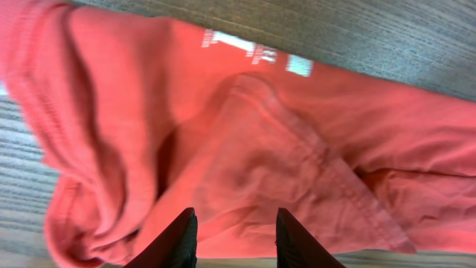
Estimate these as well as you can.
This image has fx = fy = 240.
How far ahead of your fingertips is the red cloth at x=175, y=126, counting only the way the gripper faces, in centimeters? Number only.
6.3
State the lateral offset of the red cloth with respect to the gripper tips. [centimeters] Number only. Count right as positive.
-3.7
